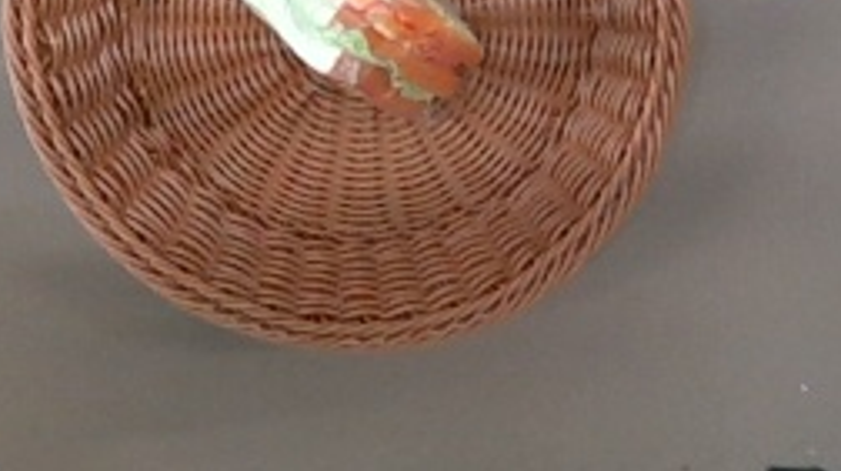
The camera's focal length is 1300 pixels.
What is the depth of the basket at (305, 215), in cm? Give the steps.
Physical size ≈ 28.9 cm
Opposite edges: (5, 11), (685, 11)
Apparent size = 685 - 5 = 680 px
Distance from the camera = focal length × physical size / apparent size = 1300 × 28.9 / 680 = 55.2 cm
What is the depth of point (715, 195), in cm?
62.4
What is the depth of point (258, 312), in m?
0.58
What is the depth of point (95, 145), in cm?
58.0
